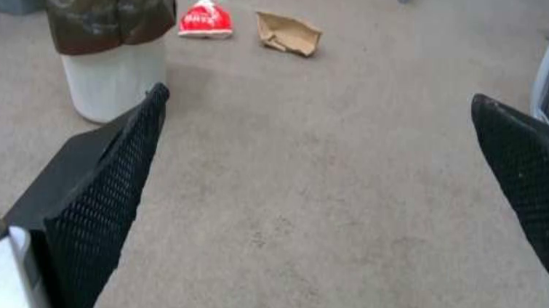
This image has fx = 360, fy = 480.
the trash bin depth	24.7 inches.
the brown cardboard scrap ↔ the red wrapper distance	10.2 inches.
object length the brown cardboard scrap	7.3 inches.
